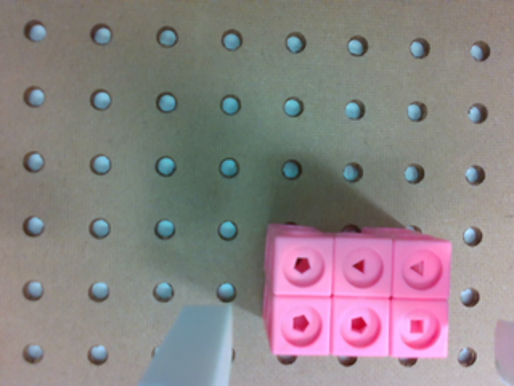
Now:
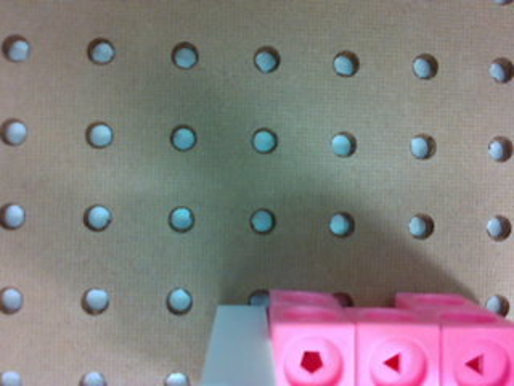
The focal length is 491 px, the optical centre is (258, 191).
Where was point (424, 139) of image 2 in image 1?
[418, 105]
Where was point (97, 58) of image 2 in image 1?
[163, 42]
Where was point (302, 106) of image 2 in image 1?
[323, 80]
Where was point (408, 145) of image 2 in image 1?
[405, 110]
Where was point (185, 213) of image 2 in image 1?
[232, 163]
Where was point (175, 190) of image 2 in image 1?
[225, 145]
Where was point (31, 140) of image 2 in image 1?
[115, 106]
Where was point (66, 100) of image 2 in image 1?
[141, 75]
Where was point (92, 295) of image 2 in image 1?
[162, 224]
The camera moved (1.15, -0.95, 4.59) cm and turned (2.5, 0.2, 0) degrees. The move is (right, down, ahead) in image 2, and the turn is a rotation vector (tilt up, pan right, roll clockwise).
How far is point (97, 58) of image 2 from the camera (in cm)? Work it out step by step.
In image 1: (163, 42)
Lens distortion: small
Without the rotation = (163, 42) rotated by (-2.5, -0.2, 0) degrees = (162, 65)
Parallax in x = 162 - 97 = 65 px
Pixels from centre = 162 - 258 = -96 px
Depth = (focal length * move right - pixels from centre * move ahead) / parallax = (491 * 1.15 - (-96) * 4.59) / 65 = (564.65 - (-440.64)) / 65 = 1005.29 / 65 = 15.5 cm
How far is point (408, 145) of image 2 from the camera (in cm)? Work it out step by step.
In image 1: (405, 110)
Lens distortion: small
Without the rotation = (405, 110) rotated by (-2.5, -0.2, 0) degrees = (402, 132)
Parallax in y = 132 - 145 = -13 px
Pixels from centre = 132 - 191 = -59 px
Depth = (focal length * move down - pixels from centre * move ahead) / parallax = (491 * (-0.95) - (-59) * 4.59) / (-13) = (-466.45 - (-270.81)) / (-13) = -195.64 / (-13) = 15.0 cm
